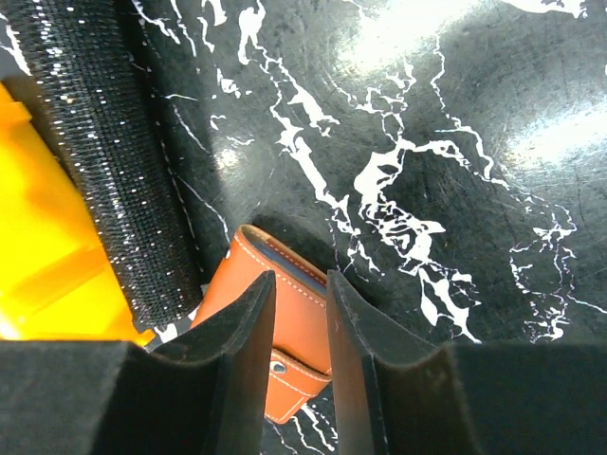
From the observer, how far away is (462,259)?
0.156m

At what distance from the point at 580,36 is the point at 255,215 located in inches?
5.52

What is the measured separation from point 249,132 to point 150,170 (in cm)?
5.0

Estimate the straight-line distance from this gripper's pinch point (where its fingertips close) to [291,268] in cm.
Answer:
2.3

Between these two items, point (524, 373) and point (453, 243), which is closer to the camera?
point (524, 373)

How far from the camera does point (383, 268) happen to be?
0.561 ft

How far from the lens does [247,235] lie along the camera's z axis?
175mm

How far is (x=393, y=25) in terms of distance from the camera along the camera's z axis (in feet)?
0.423

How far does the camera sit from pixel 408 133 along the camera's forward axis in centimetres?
14.2

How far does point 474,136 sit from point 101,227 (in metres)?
0.166

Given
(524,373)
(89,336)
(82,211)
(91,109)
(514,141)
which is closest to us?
(524,373)

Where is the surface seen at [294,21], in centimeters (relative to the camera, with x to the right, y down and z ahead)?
(-0.4, -8.0, 14.0)

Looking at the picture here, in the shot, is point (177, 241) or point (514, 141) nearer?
point (514, 141)

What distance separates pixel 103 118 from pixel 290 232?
9.5 cm

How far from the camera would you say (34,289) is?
6.80 inches

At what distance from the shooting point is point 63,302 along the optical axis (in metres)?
0.182

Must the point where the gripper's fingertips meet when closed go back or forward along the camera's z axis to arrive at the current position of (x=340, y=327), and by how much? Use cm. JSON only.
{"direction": "back", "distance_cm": 5.1}

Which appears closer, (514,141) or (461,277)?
(514,141)

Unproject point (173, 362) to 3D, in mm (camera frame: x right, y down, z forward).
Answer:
(-15, 15, 41)

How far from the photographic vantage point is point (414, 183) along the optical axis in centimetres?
14.9

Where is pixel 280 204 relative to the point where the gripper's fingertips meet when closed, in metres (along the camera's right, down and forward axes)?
(-0.010, -0.033, 0.027)

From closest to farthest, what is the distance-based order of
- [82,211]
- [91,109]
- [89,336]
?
1. [91,109]
2. [89,336]
3. [82,211]

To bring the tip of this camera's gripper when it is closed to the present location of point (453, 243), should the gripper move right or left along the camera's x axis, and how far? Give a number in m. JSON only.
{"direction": "right", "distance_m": 0.064}

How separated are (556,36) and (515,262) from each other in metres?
0.081

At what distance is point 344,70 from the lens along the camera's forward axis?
141 millimetres

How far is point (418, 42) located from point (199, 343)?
12.0 cm

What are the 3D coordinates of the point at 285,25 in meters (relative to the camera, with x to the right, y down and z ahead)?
(-0.007, -0.079, 0.142)
